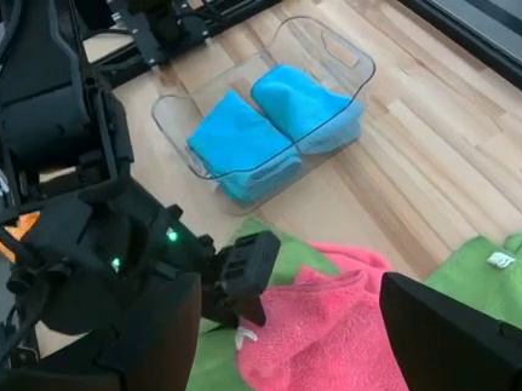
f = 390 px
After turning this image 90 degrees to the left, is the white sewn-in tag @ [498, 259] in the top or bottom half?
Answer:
top
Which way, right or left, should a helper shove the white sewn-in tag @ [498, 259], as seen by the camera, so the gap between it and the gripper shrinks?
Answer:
left
